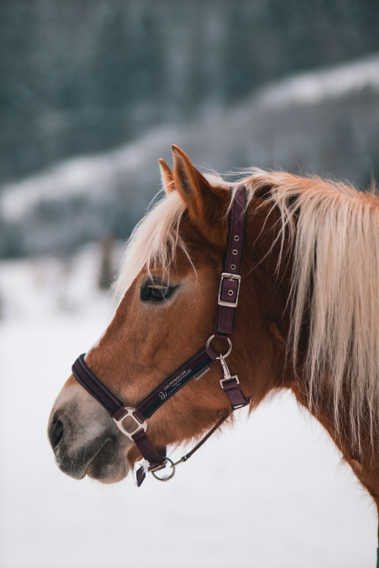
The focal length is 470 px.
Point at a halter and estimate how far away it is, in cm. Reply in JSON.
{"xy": [188, 369], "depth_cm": 78.5}
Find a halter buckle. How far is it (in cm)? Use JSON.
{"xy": [220, 291], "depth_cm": 76.7}
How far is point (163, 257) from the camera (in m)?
0.797
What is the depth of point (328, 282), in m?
0.742
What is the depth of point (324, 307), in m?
0.742
